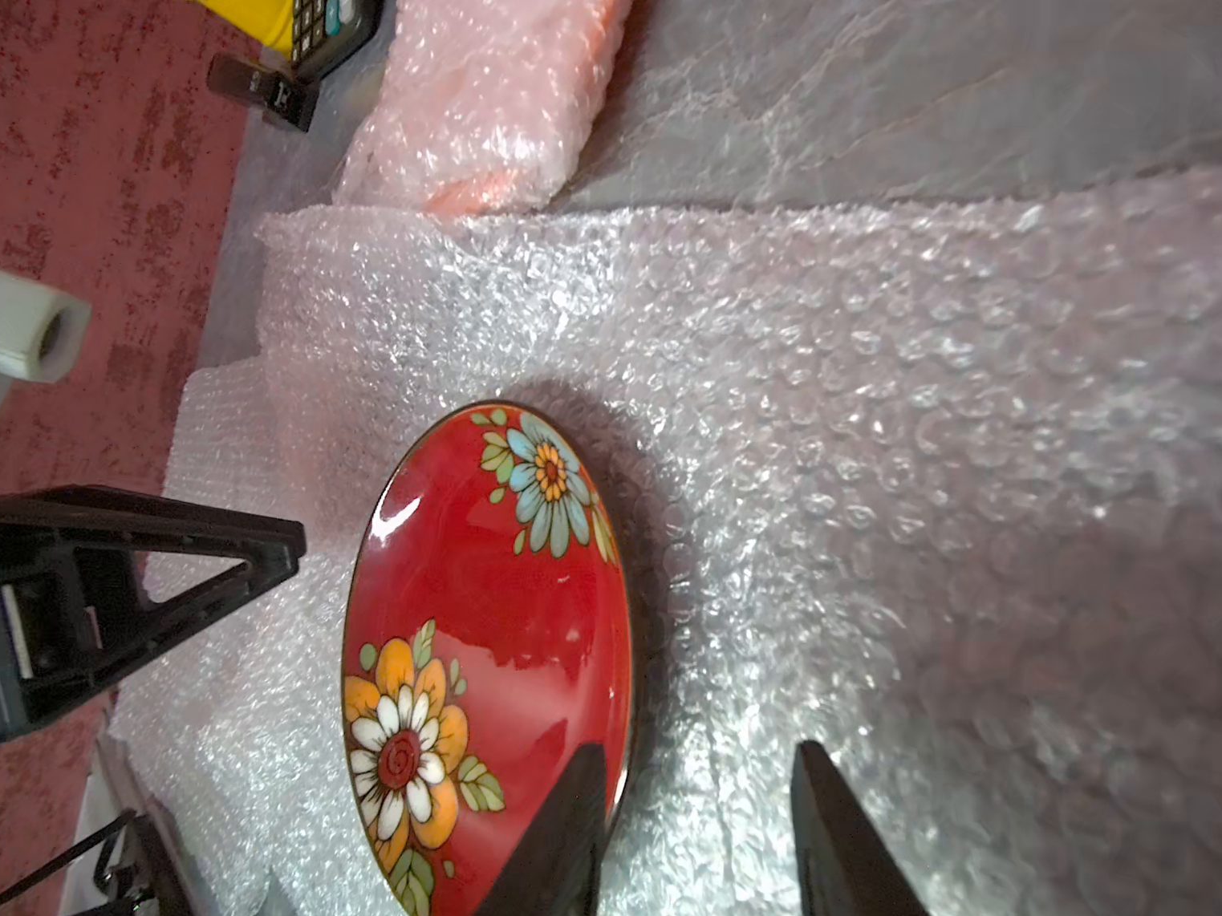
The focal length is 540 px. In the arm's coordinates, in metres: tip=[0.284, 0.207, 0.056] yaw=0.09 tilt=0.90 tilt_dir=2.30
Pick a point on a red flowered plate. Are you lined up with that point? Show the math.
Red flowered plate: pixel (487, 659)
Going straight down, the gripper lands at: (801, 730)
Error right in the picture ≈ -0.116 m
Error up in the picture ≈ 0.008 m
Picture right, in the arm's axes = (cos(yaw), sin(yaw)) = (cos(0.09), sin(0.09)) = (0.996, 0.090)
Picture up, in the arm's axes = (-sin(yaw), cos(yaw)) = (-0.090, 0.996)
Move = error right × picture right + error up × picture up = -0.116 × (0.996, 0.090) + 0.008 × (-0.090, 0.996) = (-0.116, -0.002) m
New position = tip + move = (0.284, 0.207) + (-0.116, -0.002) = (0.168, 0.205) m
Distance to move = √((-0.116)² + (-0.002)²) = 0.116 m
Lined up (within 0.02 m)? 0.116 ≥ 0.02, so no
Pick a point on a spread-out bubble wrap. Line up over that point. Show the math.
Spread-out bubble wrap: pixel (1033, 476)
Going straight down, the gripper lands at: (801, 730)
Error right in the picture ≈ 0.053 m
Error up in the picture ≈ 0.051 m
Picture right, in the arm's axes = (cos(yaw), sin(yaw)) = (cos(0.09), sin(0.09)) = (0.996, 0.090)
Picture up, in the arm's axes = (-sin(yaw), cos(yaw)) = (-0.090, 0.996)
Move = error right × picture right + error up × picture up = 0.053 × (0.996, 0.090) + 0.051 × (-0.090, 0.996) = (0.048, 0.056) m
New position = tip + move = (0.284, 0.207) + (0.048, 0.056) = (0.332, 0.263) m
Distance to move = √(0.048² + 0.056²) = 0.074 m
Lined up already (within 0.02 m)? 0.074 ≥ 0.02, so no
